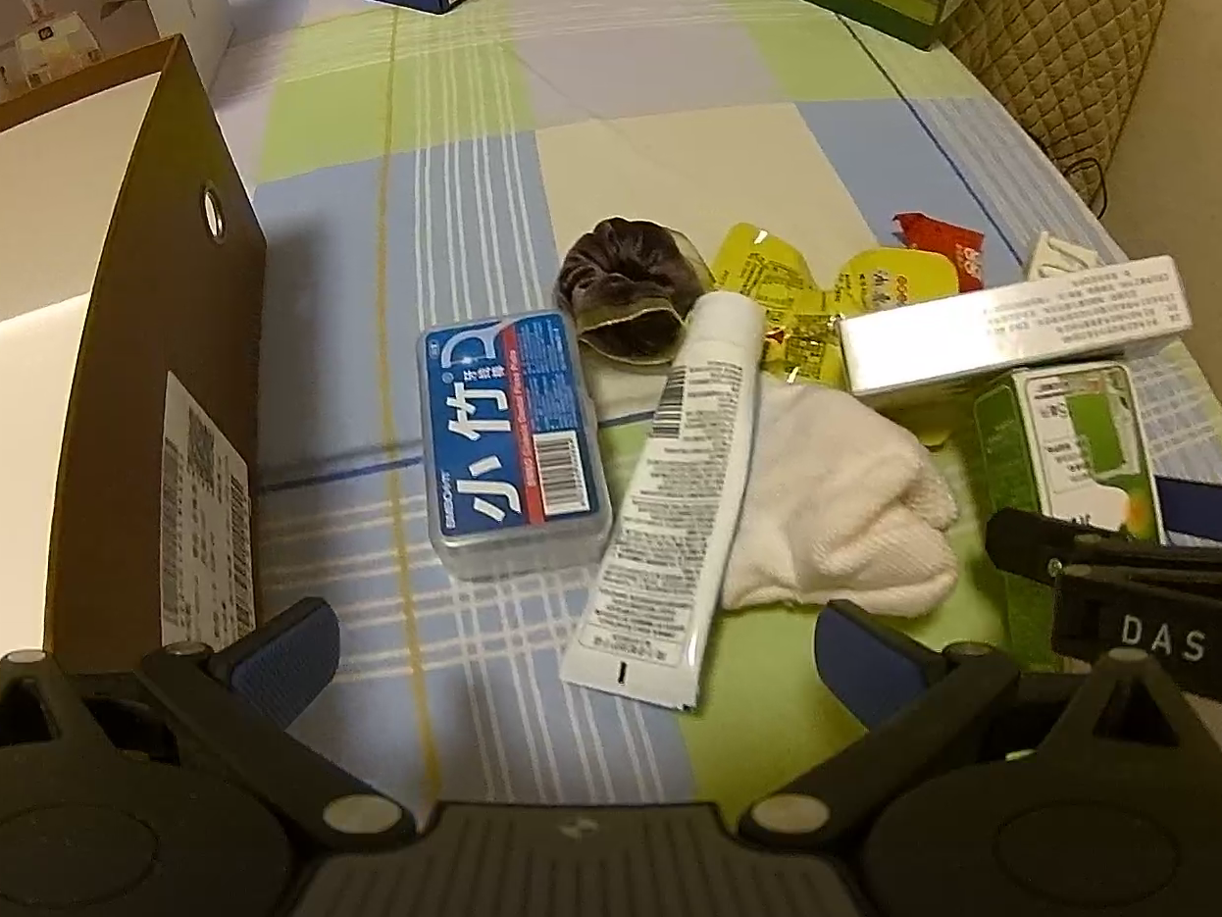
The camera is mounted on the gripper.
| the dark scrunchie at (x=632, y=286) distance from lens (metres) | 0.244 |
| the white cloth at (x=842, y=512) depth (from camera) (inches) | 7.4 |
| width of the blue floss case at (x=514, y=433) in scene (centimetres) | 5.4 |
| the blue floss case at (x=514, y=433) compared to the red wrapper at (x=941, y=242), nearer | blue floss case |
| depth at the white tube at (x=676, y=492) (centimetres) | 23.1 |
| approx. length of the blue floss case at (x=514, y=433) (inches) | 3.3 |
